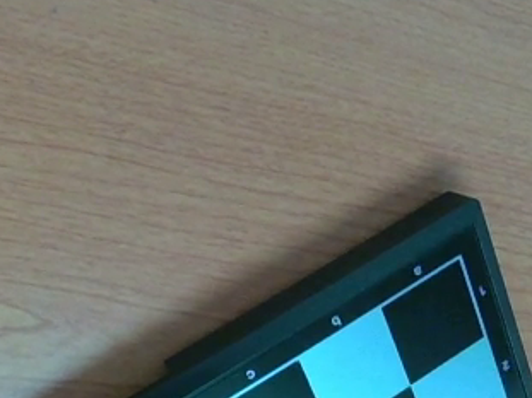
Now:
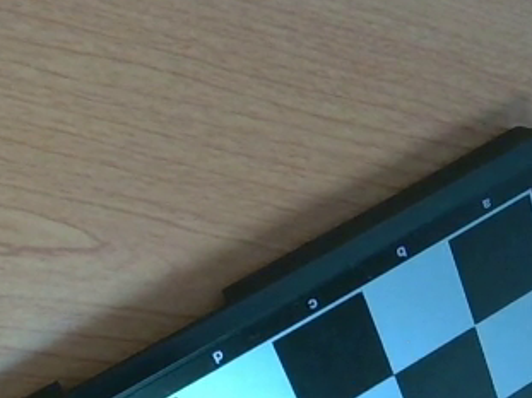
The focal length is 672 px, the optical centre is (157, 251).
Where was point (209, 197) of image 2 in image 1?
[149, 272]
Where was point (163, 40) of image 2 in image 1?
[98, 126]
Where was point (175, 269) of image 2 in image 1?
[117, 342]
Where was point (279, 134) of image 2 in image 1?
[216, 209]
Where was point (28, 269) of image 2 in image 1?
out of view
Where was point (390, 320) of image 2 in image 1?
[328, 386]
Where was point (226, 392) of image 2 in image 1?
out of view
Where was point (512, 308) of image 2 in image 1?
[446, 367]
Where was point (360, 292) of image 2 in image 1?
[296, 362]
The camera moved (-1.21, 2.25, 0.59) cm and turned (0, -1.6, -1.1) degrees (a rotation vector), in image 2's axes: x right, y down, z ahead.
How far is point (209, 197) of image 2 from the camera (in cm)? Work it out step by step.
In image 1: (149, 272)
Lens distortion: small
Without the rotation = (149, 272) rotated by (0, 1.6, 1.1) degrees = (167, 272)
Parallax in y = 272 - 197 = 75 px
Pixels from centre = 272 - 251 = 21 px
Depth = (focal length × move down - pixels from centre × move ahead) / parallax = (672 × 2.25 - 21 × 0.59) / 75 = (1512 - 12.39) / 75 = 1499.61 / 75 = 20.0 cm
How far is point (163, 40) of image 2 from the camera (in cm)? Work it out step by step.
In image 1: (98, 126)
Lens distortion: small
Without the rotation = (98, 126) rotated by (0, 1.6, 1.1) degrees = (119, 125)
Parallax in y = 125 - 40 = 85 px
Pixels from centre = 125 - 251 = -126 px
Depth = (focal length × move down - pixels from centre × move ahead) / parallax = (672 × 2.25 - (-126) × 0.59) / 85 = (1512 - (-74.34)) / 85 = 1586.34 / 85 = 18.7 cm
